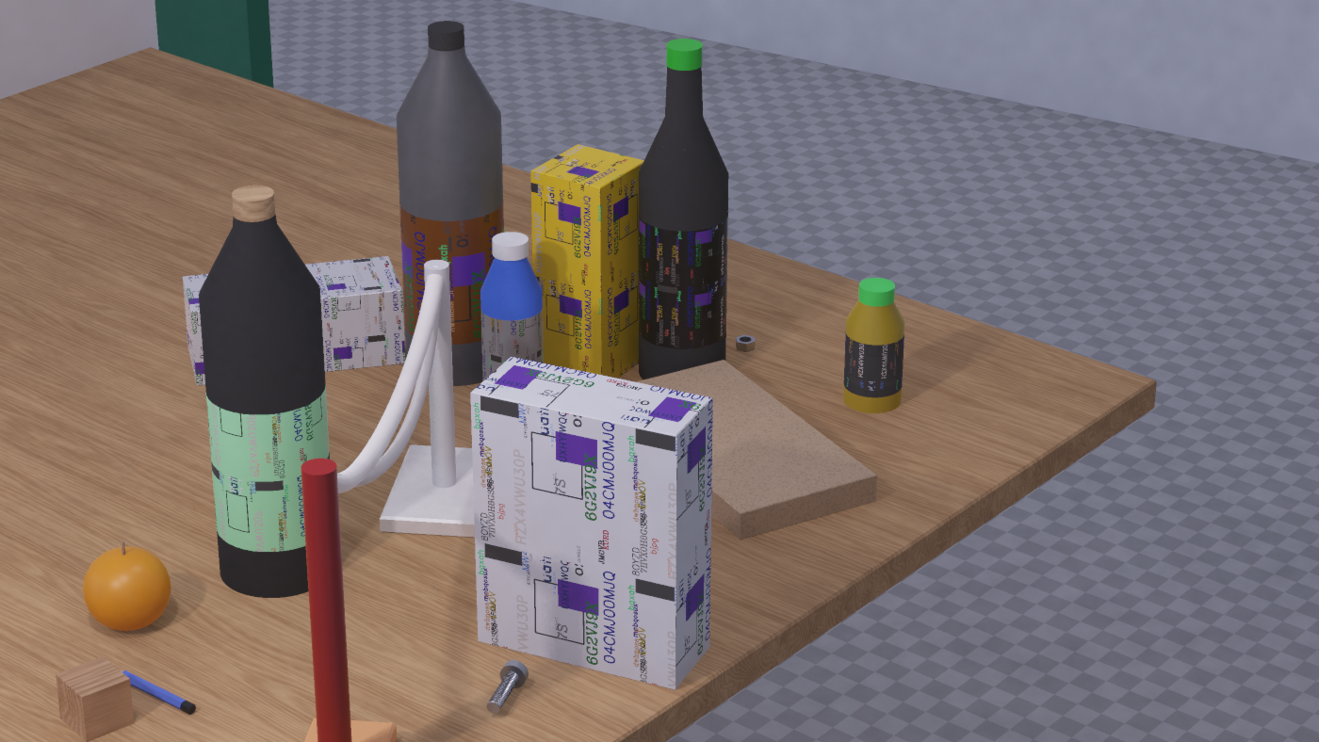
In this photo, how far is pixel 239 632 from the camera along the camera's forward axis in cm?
207.8

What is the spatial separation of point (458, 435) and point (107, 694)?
49.1cm

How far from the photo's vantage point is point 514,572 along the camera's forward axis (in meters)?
2.026

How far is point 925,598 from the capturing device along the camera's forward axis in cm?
366.0

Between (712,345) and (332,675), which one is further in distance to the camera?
(712,345)

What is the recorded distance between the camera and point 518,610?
2.039m

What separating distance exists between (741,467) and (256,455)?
40.7cm

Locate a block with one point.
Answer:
(94, 699)

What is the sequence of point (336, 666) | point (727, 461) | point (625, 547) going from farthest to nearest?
1. point (727, 461)
2. point (625, 547)
3. point (336, 666)

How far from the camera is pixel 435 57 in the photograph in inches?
91.94

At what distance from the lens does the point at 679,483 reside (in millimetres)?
1940

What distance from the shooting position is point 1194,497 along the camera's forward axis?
3.901 m

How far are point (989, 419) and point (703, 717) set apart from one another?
111.6 centimetres

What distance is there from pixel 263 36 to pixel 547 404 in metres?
1.996

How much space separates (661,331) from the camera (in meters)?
2.410

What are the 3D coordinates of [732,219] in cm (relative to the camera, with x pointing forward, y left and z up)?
(475.6, -12.3, 25.5)

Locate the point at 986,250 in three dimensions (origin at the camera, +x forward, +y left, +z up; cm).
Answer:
(464.5, -53.8, 19.7)

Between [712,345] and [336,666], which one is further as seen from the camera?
[712,345]
